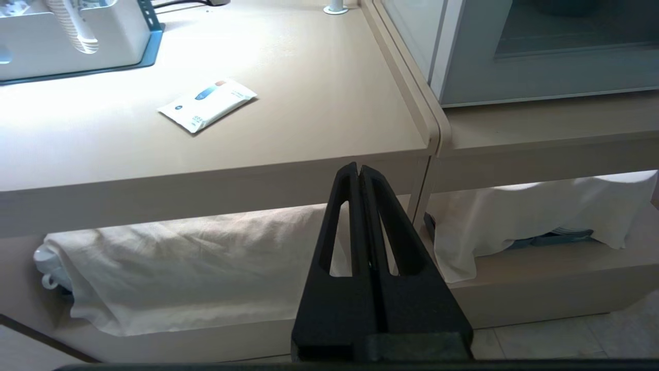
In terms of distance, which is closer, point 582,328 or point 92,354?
point 92,354

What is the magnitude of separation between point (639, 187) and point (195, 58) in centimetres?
97.3

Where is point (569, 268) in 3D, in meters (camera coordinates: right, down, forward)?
(0.623, 0.202, 0.860)

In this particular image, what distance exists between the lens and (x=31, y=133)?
495 millimetres

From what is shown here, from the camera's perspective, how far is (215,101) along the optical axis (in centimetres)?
52.0

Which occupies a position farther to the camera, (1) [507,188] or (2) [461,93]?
(1) [507,188]

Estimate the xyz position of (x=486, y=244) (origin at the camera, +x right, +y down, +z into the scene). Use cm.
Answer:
(39.4, 13.5, 83.3)

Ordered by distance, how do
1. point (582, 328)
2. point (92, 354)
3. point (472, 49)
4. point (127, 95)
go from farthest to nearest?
point (582, 328) → point (92, 354) → point (127, 95) → point (472, 49)

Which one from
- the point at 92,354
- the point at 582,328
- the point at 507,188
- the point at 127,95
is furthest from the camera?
the point at 582,328

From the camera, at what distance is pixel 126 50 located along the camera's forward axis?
59.2 cm

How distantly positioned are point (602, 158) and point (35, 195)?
80.2cm

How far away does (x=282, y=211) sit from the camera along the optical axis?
743mm

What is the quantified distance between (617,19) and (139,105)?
0.682m

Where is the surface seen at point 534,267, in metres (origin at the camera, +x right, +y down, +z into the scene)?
(0.536, 0.199, 0.865)

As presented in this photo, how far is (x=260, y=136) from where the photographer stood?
47.2 centimetres

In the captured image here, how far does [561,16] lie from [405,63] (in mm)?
214

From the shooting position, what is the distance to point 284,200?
0.491 meters

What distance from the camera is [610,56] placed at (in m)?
0.454

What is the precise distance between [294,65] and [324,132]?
196mm

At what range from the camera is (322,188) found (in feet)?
1.571

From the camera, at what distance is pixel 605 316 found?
116.5cm

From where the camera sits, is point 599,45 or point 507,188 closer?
point 599,45

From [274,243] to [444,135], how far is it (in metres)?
0.463
